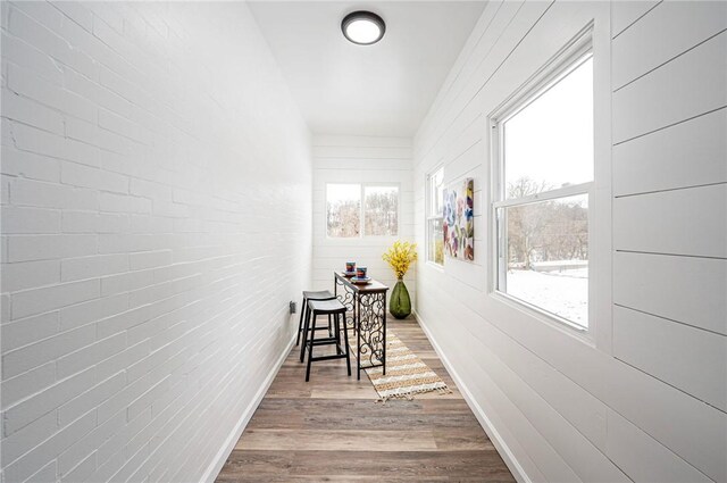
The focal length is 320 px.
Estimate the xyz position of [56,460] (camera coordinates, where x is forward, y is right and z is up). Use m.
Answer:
(0.79, -0.74, -0.53)

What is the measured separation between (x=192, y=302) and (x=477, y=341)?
178 cm

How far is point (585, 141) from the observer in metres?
1.25

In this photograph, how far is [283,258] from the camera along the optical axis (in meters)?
3.09

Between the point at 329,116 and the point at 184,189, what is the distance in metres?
3.04

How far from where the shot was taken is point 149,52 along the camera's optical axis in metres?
1.12

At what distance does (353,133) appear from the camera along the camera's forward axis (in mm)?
4746

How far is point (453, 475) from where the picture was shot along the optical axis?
5.53 ft

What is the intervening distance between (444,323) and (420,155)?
228cm

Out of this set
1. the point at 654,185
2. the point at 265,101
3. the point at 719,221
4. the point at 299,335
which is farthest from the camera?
the point at 299,335

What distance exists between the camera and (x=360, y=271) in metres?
3.39

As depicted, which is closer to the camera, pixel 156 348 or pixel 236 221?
pixel 156 348

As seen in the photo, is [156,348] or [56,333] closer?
[56,333]

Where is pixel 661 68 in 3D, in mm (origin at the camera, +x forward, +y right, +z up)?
(879, 808, 468)

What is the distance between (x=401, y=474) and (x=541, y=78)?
208cm

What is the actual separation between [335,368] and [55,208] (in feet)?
8.38

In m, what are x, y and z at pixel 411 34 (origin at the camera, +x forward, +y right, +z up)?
(2.40, 0.36, 1.53)

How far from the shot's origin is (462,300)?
2.58 m

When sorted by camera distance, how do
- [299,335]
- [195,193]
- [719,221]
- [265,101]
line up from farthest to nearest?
1. [299,335]
2. [265,101]
3. [195,193]
4. [719,221]

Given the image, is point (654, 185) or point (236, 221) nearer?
point (654, 185)

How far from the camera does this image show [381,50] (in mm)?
2602

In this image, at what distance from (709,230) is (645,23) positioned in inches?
24.3

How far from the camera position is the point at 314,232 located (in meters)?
4.86
